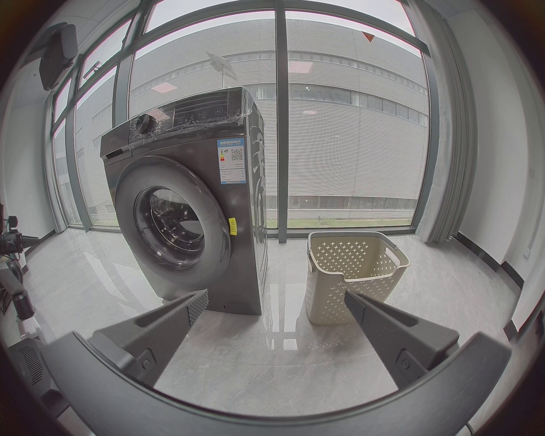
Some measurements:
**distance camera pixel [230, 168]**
About 33.9 cm.

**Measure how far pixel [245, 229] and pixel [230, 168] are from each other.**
16.8 cm

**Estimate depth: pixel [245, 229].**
Approximately 40.7 cm.

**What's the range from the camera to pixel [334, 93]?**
The depth is 78.9 cm.

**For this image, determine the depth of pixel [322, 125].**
90.4 cm, roughly.

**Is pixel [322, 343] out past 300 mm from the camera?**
yes

